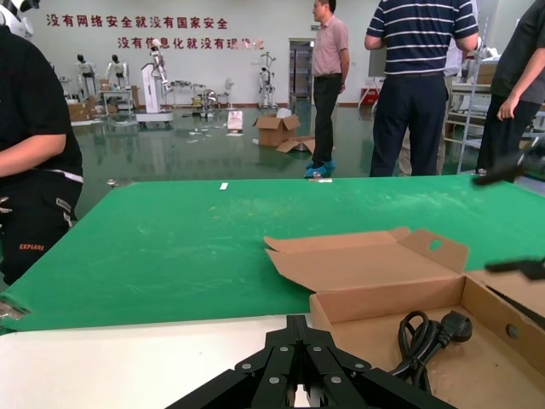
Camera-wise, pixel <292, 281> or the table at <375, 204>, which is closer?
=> pixel <292, 281>
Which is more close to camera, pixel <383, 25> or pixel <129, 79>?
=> pixel <383, 25>
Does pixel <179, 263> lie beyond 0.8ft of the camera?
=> yes
